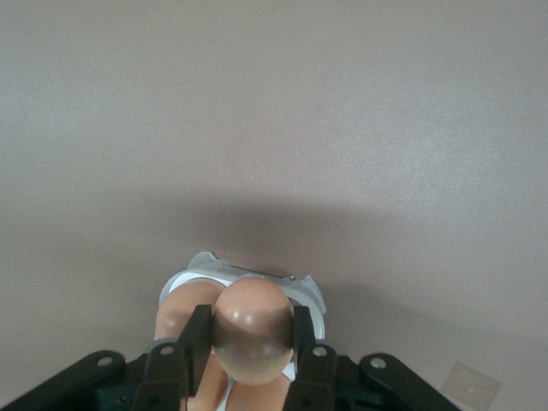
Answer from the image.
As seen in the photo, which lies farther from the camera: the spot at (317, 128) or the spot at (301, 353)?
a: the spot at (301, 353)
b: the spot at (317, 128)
b
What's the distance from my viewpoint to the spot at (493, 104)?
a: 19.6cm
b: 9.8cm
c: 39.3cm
a
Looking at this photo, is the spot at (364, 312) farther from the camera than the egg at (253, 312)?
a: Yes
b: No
a
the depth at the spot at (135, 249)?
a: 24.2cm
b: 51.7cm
a
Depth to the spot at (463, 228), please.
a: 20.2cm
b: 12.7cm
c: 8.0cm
a
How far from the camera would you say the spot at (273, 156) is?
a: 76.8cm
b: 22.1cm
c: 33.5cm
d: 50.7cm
b
